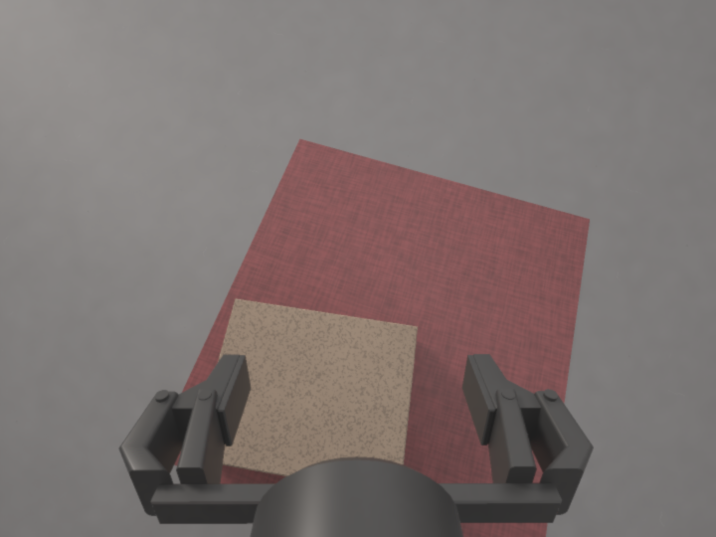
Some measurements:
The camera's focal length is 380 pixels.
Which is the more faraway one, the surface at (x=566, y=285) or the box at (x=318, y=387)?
surface at (x=566, y=285)
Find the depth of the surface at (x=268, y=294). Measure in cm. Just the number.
29.0
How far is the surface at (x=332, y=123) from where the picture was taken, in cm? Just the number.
34.5
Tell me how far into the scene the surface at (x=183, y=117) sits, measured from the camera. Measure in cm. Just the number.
34.7
